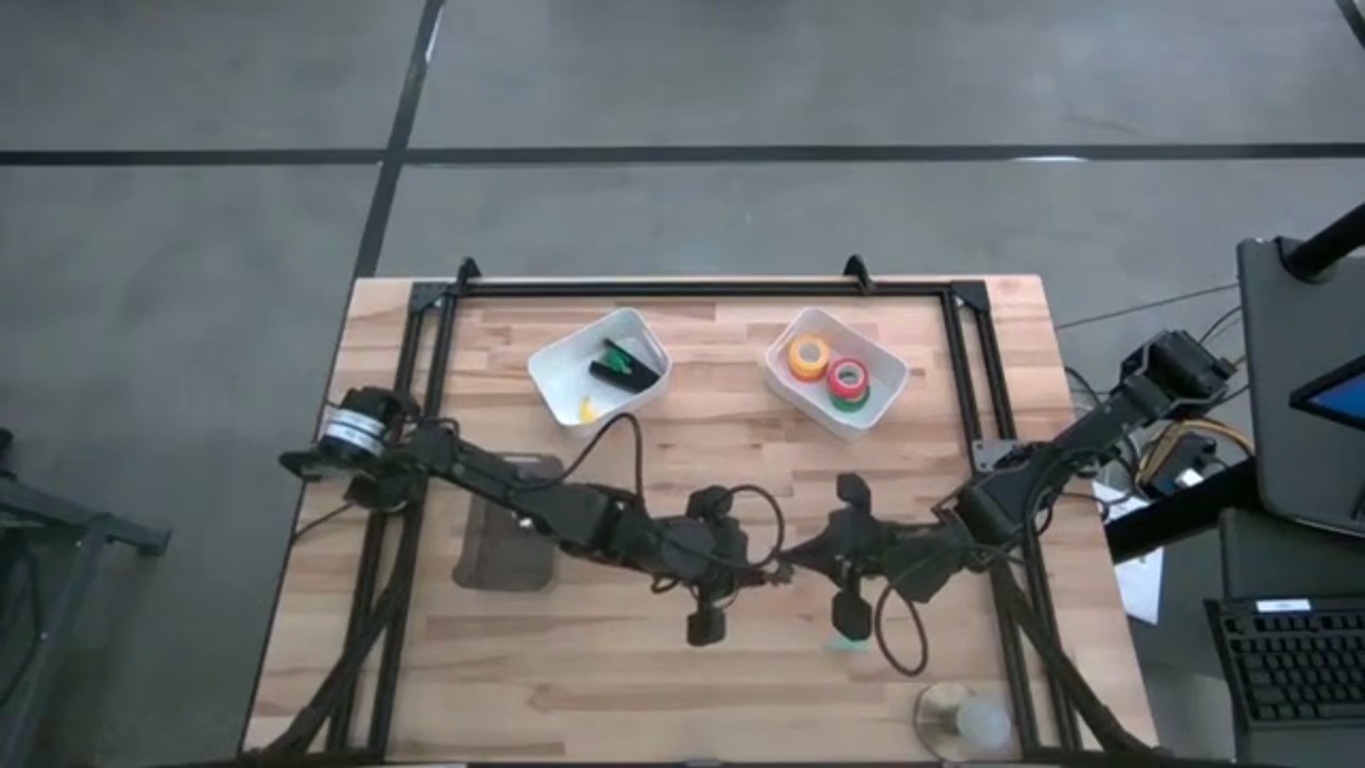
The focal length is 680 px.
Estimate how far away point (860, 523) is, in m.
0.75
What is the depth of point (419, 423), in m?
0.67
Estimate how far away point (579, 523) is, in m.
0.71
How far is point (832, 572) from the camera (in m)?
0.78
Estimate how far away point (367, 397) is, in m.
0.70
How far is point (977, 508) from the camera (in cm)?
70.7
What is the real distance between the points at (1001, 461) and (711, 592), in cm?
45.4
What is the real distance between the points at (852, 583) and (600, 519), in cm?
29.9
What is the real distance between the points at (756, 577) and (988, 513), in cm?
27.2
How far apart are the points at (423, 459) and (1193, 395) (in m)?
0.78
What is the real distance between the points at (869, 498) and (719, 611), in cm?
24.0
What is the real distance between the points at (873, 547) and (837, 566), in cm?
6.2
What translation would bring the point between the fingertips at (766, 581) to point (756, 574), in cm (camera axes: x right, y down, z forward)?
-1.4, -1.0, -0.8
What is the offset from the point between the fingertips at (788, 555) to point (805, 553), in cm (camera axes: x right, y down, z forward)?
1.9, -0.5, -1.0
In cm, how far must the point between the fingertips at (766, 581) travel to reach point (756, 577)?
2.5
